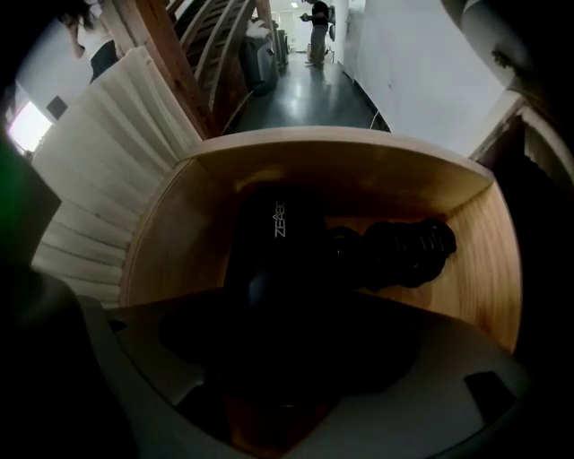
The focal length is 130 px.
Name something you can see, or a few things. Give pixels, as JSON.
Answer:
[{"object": "black hair dryer", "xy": [268, 241]}, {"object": "open wooden drawer", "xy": [170, 234]}]

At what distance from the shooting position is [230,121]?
3.207 feet

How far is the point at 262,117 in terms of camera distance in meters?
1.107

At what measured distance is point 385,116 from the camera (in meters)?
0.827

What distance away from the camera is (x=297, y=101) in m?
1.184

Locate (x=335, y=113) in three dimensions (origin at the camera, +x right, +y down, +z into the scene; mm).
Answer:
(494, -1109, 1059)

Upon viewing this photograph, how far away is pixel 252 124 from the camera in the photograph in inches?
42.55

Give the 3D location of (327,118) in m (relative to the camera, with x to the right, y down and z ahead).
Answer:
(0.391, -0.995, 1.032)

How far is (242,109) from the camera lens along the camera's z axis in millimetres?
1118

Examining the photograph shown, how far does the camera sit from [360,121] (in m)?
0.991

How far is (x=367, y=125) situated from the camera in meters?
0.968
